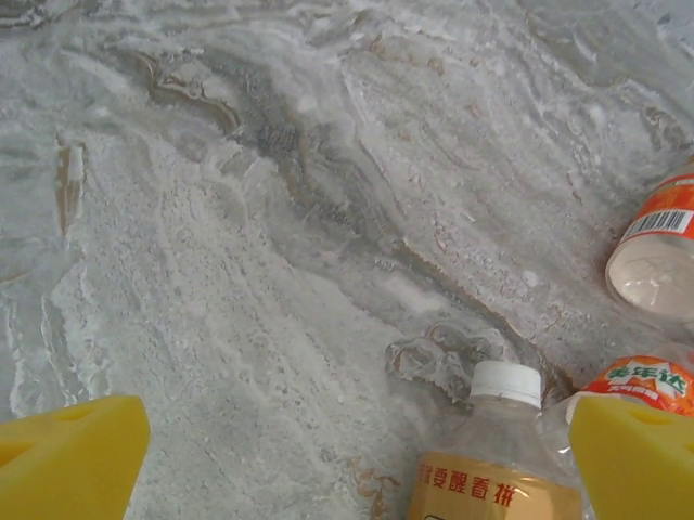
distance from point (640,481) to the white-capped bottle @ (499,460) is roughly 102 mm
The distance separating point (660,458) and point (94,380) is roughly 200 mm.
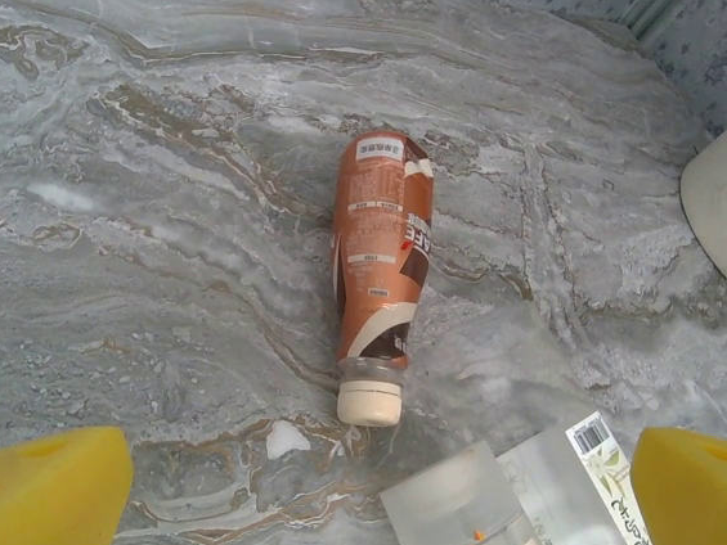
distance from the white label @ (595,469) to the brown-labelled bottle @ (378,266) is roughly 146 mm
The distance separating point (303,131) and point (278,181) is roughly 53 mm.
